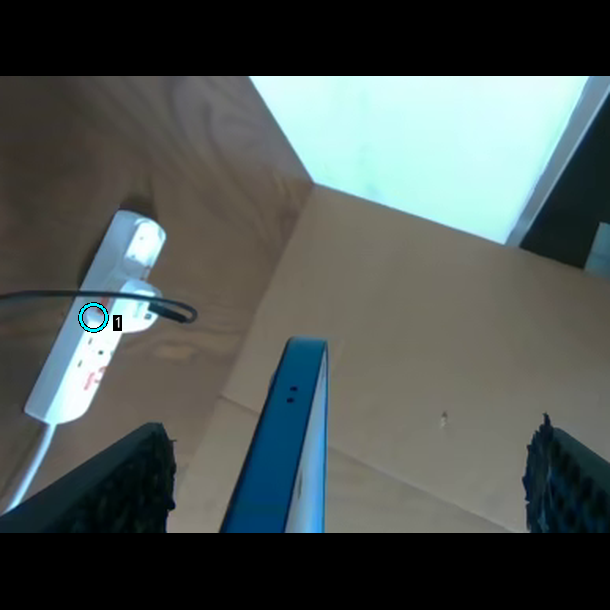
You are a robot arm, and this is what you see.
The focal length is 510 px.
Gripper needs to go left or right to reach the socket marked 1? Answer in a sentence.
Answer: Horizontally, the socket marked 1 is offset from the gripper to the left.
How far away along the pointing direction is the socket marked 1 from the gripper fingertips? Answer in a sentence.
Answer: The socket marked 1 lies ahead of the gripper tips, along the gripper axis, by 31.5 centimeters.
